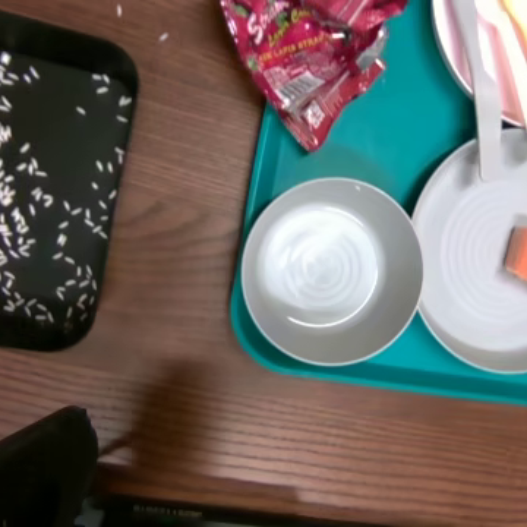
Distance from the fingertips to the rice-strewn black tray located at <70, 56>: 30 cm.
